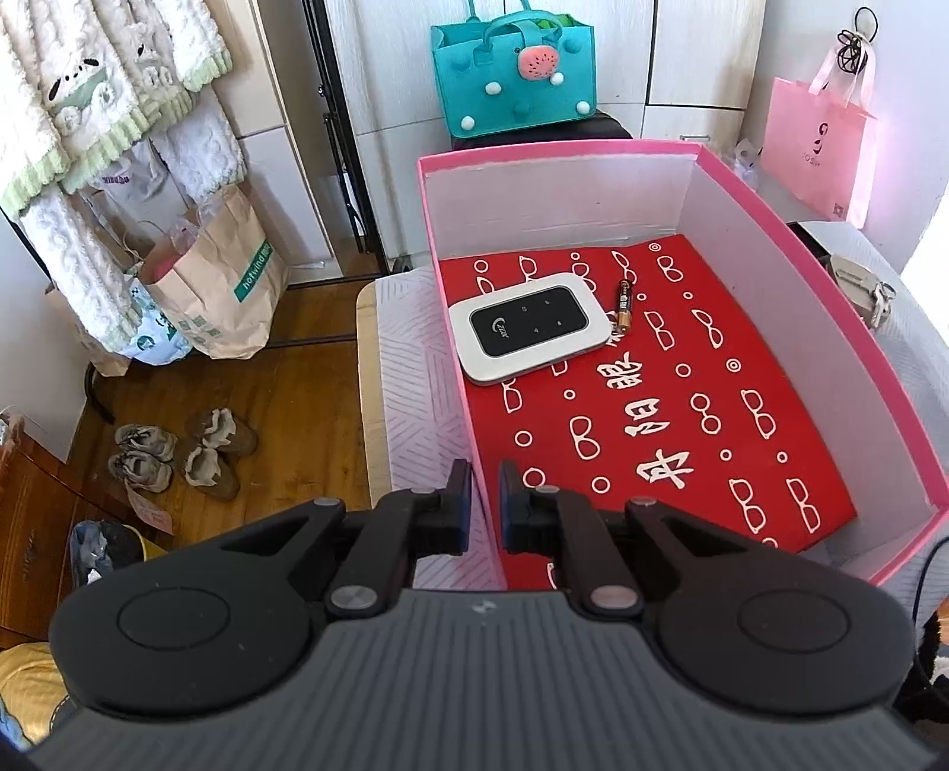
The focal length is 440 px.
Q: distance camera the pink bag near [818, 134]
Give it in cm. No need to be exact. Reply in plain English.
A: Along the camera's viewing axis, the pink bag near [818, 134] is 65 cm out.
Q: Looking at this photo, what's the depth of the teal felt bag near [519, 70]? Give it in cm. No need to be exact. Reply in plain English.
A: The teal felt bag near [519, 70] sits 64 cm from the camera.
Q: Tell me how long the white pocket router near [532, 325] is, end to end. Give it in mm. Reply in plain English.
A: The longest side of the white pocket router near [532, 325] is approximately 99 mm.
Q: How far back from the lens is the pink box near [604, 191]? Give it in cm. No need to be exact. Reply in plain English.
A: The distance between the lens and the pink box near [604, 191] is 29 cm.
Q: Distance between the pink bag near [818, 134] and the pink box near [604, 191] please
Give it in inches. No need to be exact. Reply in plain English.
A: The vector from the pink bag near [818, 134] to the pink box near [604, 191] has a length of 33 in.
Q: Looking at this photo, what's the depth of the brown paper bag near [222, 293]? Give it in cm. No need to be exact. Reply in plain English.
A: From the lens, the brown paper bag near [222, 293] is about 84 cm away.
